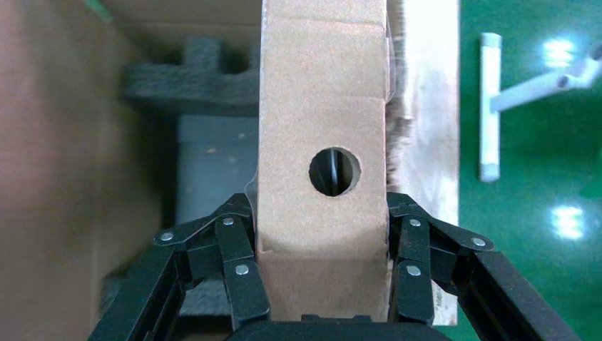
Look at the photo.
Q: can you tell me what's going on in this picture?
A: a black gripper is holding a piece of brown cardboard with a hole in it, with an open cardboard box holding dark grey padding on the left and a shiny green surface with a white object on the right.
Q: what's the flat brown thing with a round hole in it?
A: it looks like a piece of cardboard packaging.
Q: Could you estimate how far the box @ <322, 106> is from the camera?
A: Along the camera's viewing axis, the box @ <322, 106> is 0.124 m out.
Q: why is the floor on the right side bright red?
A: it's not red, the shiny surface on the right is green.
